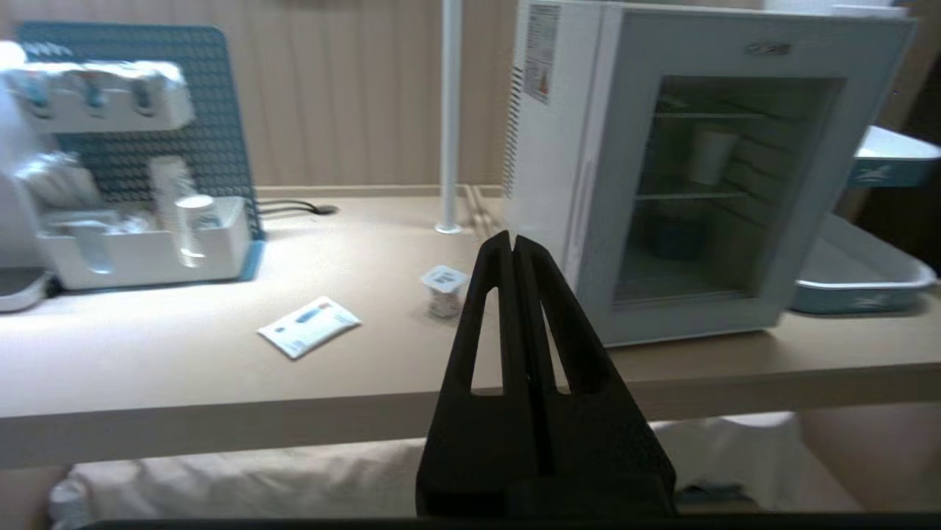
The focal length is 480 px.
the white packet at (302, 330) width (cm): 12
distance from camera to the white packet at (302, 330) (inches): 29
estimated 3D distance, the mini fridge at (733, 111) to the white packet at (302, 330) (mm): 752
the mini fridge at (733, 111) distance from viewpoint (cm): 75
